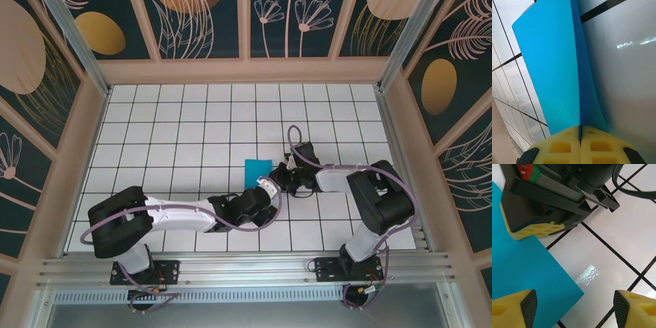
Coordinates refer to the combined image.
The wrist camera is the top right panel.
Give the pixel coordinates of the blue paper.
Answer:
(550, 68)

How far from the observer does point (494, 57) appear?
0.957ft

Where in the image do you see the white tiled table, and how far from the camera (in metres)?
[646,85], 0.062 metres

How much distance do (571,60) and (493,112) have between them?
0.682 m

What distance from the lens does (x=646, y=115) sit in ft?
0.219

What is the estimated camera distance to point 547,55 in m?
0.109

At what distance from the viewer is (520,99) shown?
0.809ft

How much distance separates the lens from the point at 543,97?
144 millimetres

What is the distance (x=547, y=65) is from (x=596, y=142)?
73 mm

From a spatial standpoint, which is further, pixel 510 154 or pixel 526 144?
pixel 510 154

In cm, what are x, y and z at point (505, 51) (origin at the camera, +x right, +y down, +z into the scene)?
(-10.6, -4.7, 21.1)

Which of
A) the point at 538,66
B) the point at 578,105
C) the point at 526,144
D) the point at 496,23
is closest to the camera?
the point at 578,105

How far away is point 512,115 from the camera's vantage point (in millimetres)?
383

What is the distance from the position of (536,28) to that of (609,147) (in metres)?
0.099

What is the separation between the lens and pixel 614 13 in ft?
0.201

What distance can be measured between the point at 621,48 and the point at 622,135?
0.179ft

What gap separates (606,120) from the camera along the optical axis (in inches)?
3.57

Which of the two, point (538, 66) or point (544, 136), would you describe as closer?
point (538, 66)

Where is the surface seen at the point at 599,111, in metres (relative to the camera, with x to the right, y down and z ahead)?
(0.016, 0.018, 0.084)
